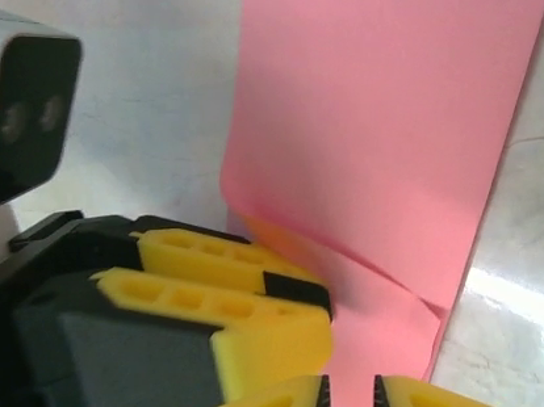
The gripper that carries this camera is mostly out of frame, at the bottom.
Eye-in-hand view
Q: how far are the fingertips from the pink sheet located at (394,4)?
Answer:
Around 9.1 centimeters.
